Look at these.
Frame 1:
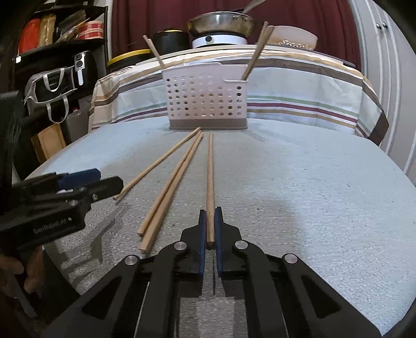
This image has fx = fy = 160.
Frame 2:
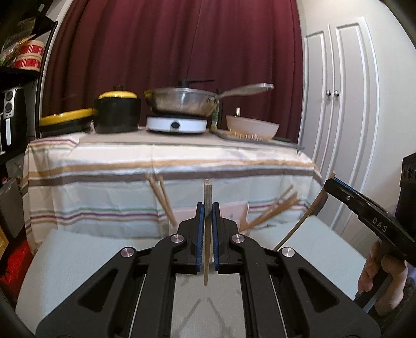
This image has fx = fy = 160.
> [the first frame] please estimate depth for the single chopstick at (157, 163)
About 0.216 m.
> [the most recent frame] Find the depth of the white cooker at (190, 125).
About 0.550 m.
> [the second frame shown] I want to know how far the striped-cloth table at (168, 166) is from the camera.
About 0.445 m.
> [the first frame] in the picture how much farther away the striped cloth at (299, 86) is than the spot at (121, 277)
About 0.321 m.
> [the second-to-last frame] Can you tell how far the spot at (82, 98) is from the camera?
About 0.709 m.
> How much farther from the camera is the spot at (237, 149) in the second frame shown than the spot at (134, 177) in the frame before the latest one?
0.355 m.
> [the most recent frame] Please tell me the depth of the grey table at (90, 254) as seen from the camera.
About 0.283 m.
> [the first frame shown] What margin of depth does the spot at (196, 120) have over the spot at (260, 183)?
About 0.165 m.
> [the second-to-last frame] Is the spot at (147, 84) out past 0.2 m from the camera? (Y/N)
Y.
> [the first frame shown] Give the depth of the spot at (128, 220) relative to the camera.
About 0.134 m.
